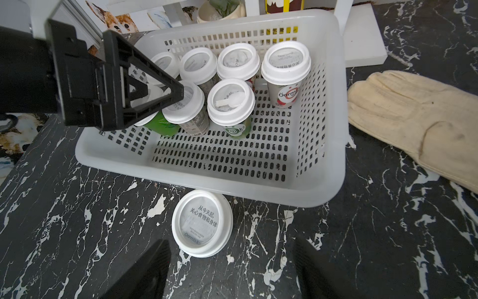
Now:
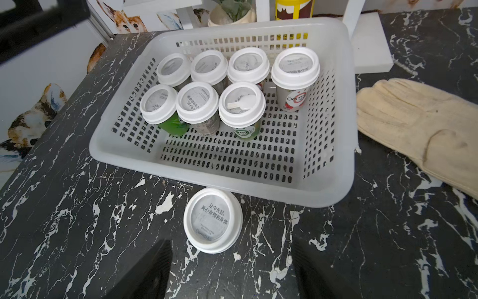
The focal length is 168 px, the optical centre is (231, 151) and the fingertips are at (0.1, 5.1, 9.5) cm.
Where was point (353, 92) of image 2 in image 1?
[343, 86]
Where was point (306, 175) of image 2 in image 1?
[299, 173]
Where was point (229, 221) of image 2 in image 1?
[218, 224]
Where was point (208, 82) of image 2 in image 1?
[196, 80]
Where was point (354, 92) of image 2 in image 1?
[345, 86]
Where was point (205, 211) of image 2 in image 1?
[195, 213]
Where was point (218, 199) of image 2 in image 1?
[207, 201]
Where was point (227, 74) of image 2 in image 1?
[217, 71]
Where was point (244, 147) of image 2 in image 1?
[236, 146]
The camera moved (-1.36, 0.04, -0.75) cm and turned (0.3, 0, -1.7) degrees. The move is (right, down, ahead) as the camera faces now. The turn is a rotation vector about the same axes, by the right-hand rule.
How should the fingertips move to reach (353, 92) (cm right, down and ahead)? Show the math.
Same point in image 1: (343, 86)
Lens distortion: small
Without the rotation = (343, 86) rotated by (-0.3, 0, 1.7) degrees = (345, 90)
Disparity in x = 345 - 353 = -8 px, too small to triangulate
Estimated depth: about 18.8 cm
Right of the camera: about 13.7 cm
Down from the camera: about -6.2 cm
From the fingertips = (right, down, depth) - fingertips = (13.7, -6.2, 18.8) - (0.1, 5.1, 9.5) = (13.6, -11.3, 9.3) cm
Between the fingers? no
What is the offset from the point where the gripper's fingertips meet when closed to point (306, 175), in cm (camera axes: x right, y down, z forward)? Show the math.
Same point in image 1: (299, 173)
Lens distortion: small
Without the rotation = (299, 173) rotated by (-0.3, 0, 1.7) degrees = (298, 176)
Disparity in x = 298 - 306 = -8 px, too small to triangulate
Estimated depth: about 23.6 cm
Right of the camera: about 10.6 cm
Down from the camera: about 3.2 cm
From the fingertips = (right, down, depth) - fingertips = (10.6, 3.2, 23.6) - (0.1, 5.1, 9.5) = (10.5, -1.9, 14.1) cm
Between the fingers? no
